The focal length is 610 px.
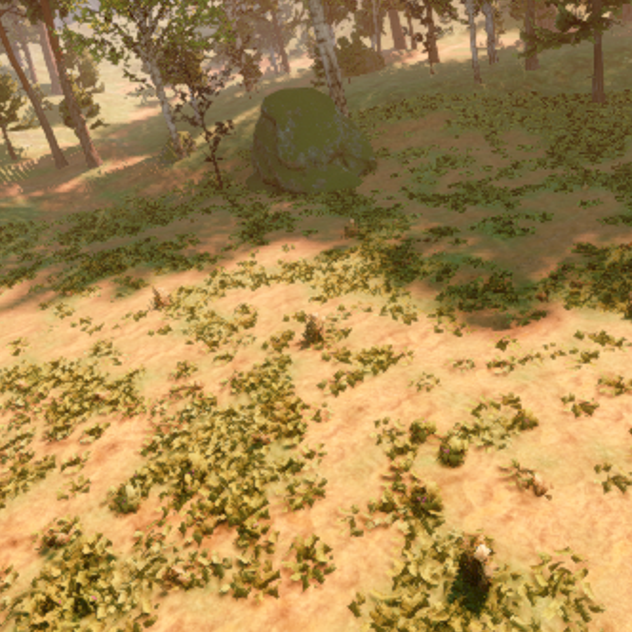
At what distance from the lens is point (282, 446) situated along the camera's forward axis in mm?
14297

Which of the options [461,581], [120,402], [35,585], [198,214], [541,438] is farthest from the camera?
[198,214]

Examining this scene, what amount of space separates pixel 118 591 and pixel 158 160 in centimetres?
3429

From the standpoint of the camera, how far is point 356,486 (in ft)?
42.5

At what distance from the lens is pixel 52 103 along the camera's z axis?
60.4 metres

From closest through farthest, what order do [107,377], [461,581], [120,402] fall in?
1. [461,581]
2. [120,402]
3. [107,377]

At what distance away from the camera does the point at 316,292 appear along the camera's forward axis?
818 inches

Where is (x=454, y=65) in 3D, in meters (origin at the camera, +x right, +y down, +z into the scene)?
(10.42, -19.05, 44.01)

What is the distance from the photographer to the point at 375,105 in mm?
37840

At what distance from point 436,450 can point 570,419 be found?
299cm

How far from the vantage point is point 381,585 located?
10959 millimetres

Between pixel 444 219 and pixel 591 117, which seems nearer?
pixel 444 219

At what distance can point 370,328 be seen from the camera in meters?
18.2

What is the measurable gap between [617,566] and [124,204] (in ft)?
108

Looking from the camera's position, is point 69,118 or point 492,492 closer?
point 492,492

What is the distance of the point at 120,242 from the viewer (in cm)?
2864

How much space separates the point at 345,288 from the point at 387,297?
1570 mm

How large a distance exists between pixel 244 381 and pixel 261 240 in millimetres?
10350

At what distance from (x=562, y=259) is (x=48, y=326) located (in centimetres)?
1807

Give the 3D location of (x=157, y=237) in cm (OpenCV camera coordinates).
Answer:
(-755, -388, 2848)

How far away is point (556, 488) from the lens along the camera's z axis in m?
12.1

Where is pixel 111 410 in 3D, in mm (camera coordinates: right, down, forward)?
(-5425, 2371, 16516)
